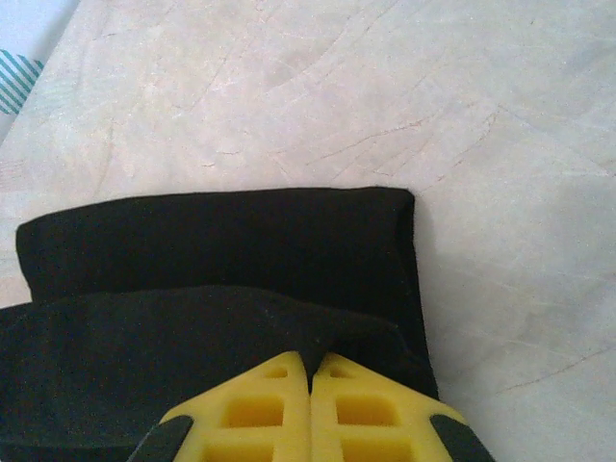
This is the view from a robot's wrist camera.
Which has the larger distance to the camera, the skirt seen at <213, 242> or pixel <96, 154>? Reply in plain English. Pixel <96, 154>.
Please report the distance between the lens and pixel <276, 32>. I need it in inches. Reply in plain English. Somewhere near 7.3 inches.
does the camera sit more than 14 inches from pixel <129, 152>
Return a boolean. False
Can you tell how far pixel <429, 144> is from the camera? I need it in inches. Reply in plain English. It's 5.7 inches away.
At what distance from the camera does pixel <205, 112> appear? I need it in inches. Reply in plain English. Its depth is about 8.6 inches.
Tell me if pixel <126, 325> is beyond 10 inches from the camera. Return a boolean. False
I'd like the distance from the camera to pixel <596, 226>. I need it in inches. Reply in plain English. About 4.5 inches from the camera.
